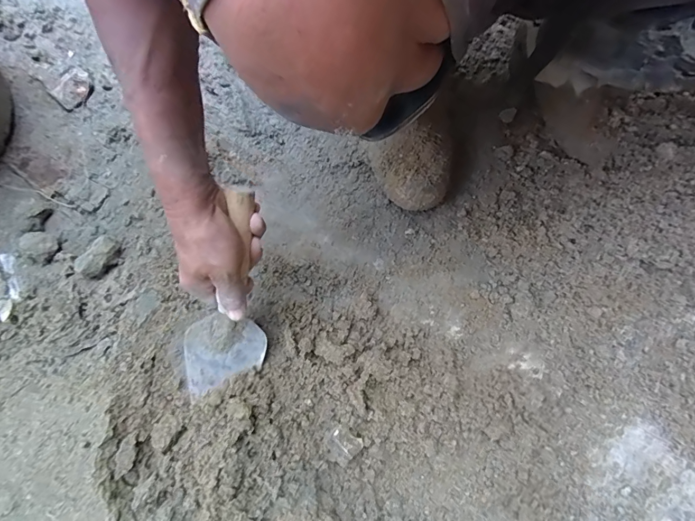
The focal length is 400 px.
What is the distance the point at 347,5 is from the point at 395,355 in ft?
1.299

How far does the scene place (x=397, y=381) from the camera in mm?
474

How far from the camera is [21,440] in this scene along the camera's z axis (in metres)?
0.439

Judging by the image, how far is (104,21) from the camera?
300 millimetres

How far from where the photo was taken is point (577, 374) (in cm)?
46.5

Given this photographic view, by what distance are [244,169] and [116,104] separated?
0.664 ft

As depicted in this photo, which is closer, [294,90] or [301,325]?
[294,90]

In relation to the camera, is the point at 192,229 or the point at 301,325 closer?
the point at 192,229

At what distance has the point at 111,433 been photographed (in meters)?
0.427

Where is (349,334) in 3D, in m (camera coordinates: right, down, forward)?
(0.003, 0.091, 0.488)

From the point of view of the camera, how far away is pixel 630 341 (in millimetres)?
459

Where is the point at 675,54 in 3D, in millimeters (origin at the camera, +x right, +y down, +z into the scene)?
(330, -208, 376)

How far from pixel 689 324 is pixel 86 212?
0.766 metres

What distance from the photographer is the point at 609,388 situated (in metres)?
0.456

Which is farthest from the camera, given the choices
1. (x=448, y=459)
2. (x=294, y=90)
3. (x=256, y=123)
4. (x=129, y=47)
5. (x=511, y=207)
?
(x=256, y=123)

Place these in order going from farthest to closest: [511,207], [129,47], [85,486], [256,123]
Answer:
1. [256,123]
2. [511,207]
3. [85,486]
4. [129,47]

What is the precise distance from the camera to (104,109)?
58.7cm

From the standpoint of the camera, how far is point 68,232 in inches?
20.86

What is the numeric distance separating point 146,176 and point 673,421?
0.715 m

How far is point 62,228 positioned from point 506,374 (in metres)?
0.591

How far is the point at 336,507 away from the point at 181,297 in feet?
0.997

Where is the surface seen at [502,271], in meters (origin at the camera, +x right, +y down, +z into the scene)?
(0.206, 0.015, 0.509)
